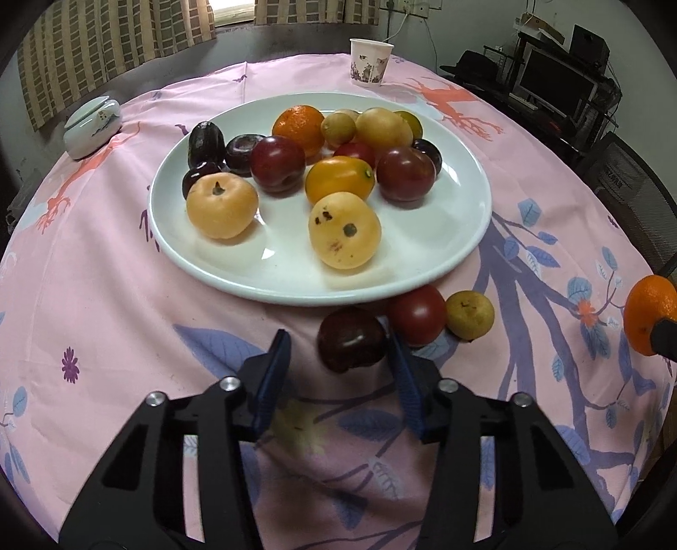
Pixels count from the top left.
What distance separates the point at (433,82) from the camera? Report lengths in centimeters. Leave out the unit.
37.7
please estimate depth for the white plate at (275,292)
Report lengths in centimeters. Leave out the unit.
10.4
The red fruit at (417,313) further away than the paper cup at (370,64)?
Nope.
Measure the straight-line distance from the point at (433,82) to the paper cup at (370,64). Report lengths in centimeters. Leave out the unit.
14.5
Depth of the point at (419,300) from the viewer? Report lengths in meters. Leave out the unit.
0.117
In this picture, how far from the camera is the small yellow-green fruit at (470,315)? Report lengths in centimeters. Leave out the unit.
11.6
